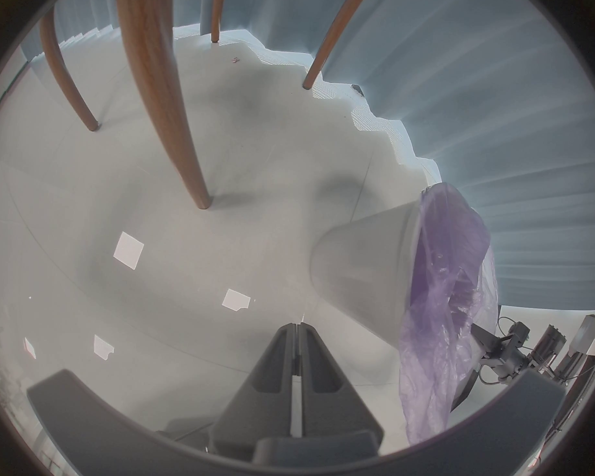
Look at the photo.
- Is pixel x=380, y=346 located more distant from the camera compared to pixel x=283, y=195?
= Yes
- How far away from the viewer does pixel x=161, y=348 sit? I need it in meters. Number only.
= 0.245
- Based on this photo, what's the distance between pixel x=277, y=233 and pixel x=250, y=227? I need it in meters. Number only.
= 0.054
